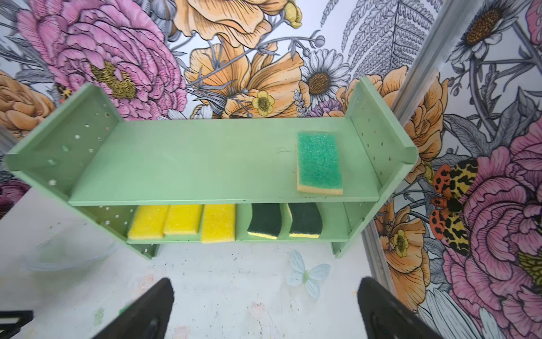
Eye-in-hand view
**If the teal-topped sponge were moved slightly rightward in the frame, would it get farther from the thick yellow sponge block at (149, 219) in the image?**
yes

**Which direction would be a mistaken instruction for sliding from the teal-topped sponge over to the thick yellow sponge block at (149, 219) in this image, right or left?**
right

